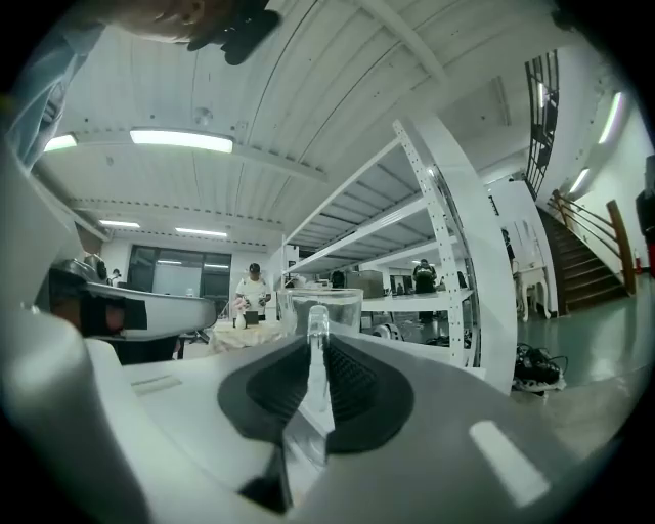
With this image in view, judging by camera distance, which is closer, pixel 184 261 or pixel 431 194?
pixel 431 194

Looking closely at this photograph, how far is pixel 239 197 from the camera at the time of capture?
2497 mm

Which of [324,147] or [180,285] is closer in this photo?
[324,147]

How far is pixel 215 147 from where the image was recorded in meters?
1.154

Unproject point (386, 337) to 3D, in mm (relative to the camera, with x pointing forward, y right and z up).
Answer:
(1345, 598, -756)

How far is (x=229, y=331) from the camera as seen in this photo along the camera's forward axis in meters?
1.261

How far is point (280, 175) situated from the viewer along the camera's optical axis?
213.5cm

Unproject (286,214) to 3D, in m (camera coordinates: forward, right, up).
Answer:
(3.248, -0.835, 0.973)

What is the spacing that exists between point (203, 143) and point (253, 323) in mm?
1969

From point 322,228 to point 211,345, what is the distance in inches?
65.42

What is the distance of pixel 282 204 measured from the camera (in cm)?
287.5

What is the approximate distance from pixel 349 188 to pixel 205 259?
17.163 ft

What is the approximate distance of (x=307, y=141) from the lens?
63.36 inches

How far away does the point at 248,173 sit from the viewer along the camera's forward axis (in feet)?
6.556

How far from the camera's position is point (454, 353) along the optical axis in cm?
40.7

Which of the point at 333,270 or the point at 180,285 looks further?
the point at 180,285

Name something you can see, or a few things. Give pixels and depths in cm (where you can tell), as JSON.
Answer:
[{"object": "cup", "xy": [325, 304]}, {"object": "white shelving post", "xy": [446, 254], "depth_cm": 48.6}, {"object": "handle", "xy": [315, 337]}]

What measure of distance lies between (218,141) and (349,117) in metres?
1.358
